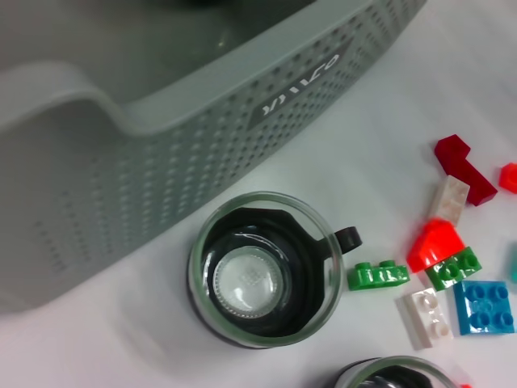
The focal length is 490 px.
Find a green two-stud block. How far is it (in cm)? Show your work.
Location: (462, 264)
Opposite edges: (431, 281), (476, 257)
Span in pixels = √((476 - 431)² + (281 - 257)²) = 51 px
Physical span ≈ 3.2 cm
Depth = focal length × physical span / span in pixels = 490 × 3.2 / 51 = 30.7 cm
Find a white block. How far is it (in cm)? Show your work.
Location: (431, 326)
Opposite edges: (414, 323), (441, 312)
Span in pixels = √((441 - 414)² + (323 - 312)²) = 29 px
Physical span ≈ 1.7 cm
Depth = focal length × physical span / span in pixels = 490 × 1.7 / 29 = 28.7 cm
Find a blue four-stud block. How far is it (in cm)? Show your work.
Location: (481, 301)
Opposite edges: (456, 308), (509, 306)
Span in pixels = √((509 - 456)² + (308 - 306)²) = 53 px
Physical span ≈ 3.1 cm
Depth = focal length × physical span / span in pixels = 490 × 3.1 / 53 = 28.7 cm
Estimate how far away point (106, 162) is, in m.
0.14
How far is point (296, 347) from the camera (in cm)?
27.0
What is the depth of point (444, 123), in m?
0.35
